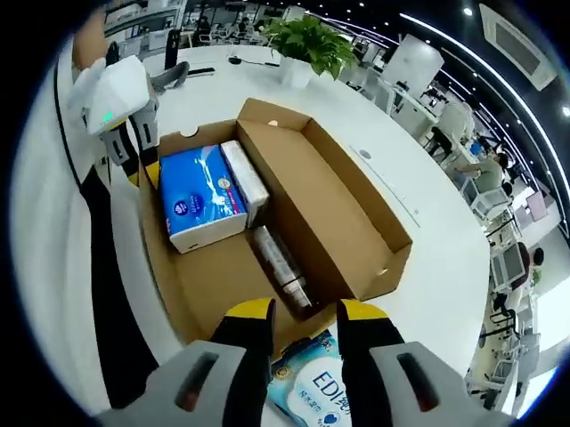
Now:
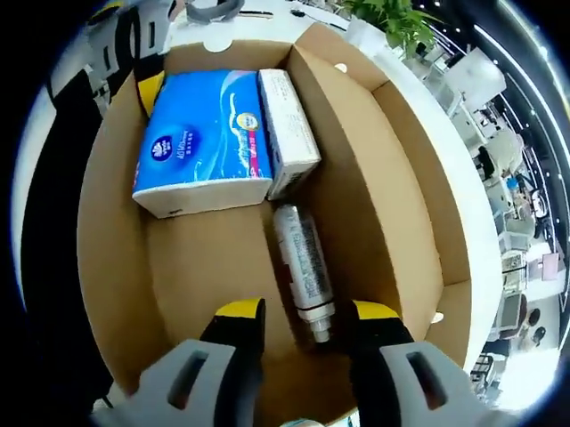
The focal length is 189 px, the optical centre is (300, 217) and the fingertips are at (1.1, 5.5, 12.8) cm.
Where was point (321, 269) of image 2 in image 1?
[288, 257]
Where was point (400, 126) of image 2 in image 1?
[325, 152]
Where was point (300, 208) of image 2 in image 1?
[268, 225]
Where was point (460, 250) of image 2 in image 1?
[395, 225]
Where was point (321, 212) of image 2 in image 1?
[279, 224]
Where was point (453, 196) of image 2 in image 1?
[379, 192]
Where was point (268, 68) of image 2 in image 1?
[225, 141]
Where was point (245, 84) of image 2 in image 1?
[214, 156]
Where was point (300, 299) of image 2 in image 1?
[281, 279]
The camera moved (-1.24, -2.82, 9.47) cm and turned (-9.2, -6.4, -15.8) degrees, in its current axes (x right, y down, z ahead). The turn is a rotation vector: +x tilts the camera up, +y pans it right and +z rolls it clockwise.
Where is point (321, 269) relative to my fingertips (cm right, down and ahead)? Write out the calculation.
In image 1: (288, 257)
Lens distortion: small
Corrected for the turn = (288, 257) rotated by (9.2, 6.4, 15.8) degrees = (303, 225)
Shift in y = 225 - 269 = -44 px
Pixels from centre = 225 - 217 = 8 px
Depth = (focal length * move down - pixels from centre * move ahead) / shift = (189 * (-2.82) - 8 * 9.47) / (-44) = (-532.98 - 75.76) / (-44) = -608.74 / (-44) = 13.8 cm
Right of the camera: about 1.5 cm
Down from the camera: about 4.0 cm
From the fingertips = (right, down, depth) - fingertips = (1.5, 4.0, 13.8) - (1.1, 5.5, 12.8) = (0.4, -1.5, 1.0) cm
Between the fingers? maybe
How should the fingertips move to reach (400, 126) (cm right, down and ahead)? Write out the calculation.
In image 1: (325, 152)
Lens distortion: too large to triangulate
Depth by eye: about 20.5 cm
Right of the camera: about 13.3 cm
Down from the camera: about -12.2 cm
From the fingertips = (right, down, depth) - fingertips = (13.3, -12.2, 20.5) - (1.1, 5.5, 12.8) = (12.2, -17.7, 7.7) cm
Between the fingers? no
